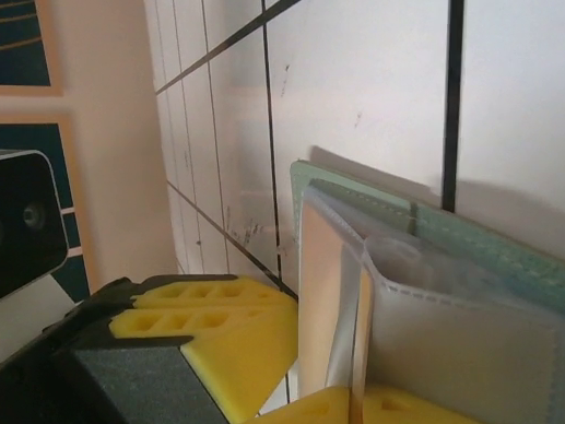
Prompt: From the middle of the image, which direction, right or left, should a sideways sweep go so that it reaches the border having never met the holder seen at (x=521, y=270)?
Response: Left.

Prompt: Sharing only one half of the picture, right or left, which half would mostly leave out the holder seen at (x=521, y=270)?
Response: Left.

